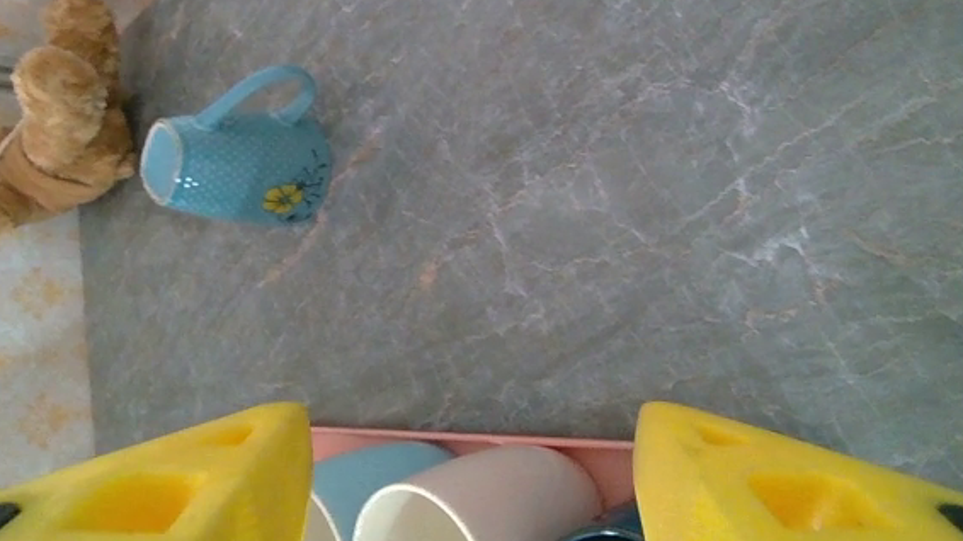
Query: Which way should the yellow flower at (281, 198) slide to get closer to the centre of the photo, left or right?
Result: right
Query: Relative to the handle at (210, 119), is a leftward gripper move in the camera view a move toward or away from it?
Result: toward
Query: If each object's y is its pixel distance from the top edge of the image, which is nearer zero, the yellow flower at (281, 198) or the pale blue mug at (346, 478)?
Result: the yellow flower
